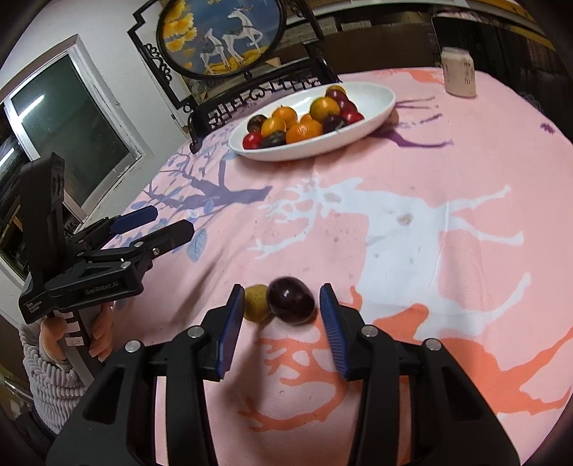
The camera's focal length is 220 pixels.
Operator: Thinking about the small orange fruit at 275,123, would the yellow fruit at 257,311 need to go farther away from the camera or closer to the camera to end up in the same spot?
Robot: farther
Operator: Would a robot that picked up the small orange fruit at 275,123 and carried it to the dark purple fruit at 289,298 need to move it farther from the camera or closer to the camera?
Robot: closer
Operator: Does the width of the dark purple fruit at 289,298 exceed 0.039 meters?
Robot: no
